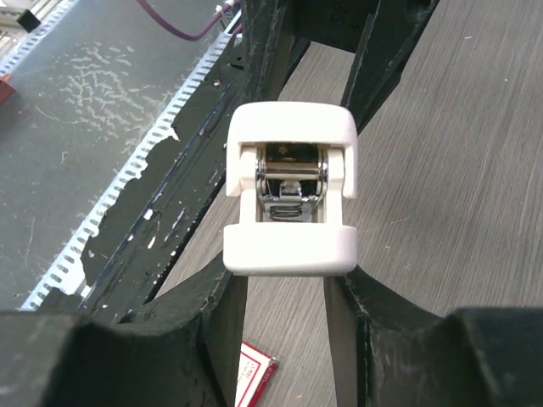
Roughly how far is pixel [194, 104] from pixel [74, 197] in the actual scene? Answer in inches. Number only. 6.9
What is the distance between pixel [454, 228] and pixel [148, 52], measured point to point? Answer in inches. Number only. 18.1
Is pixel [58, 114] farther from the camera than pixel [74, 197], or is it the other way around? pixel [58, 114]
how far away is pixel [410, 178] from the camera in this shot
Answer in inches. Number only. 12.6
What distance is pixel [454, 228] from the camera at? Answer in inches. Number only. 11.3
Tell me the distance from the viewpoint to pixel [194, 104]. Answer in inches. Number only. 17.5
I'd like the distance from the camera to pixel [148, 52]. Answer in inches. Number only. 20.6
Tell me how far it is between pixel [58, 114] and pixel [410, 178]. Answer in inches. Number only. 18.4
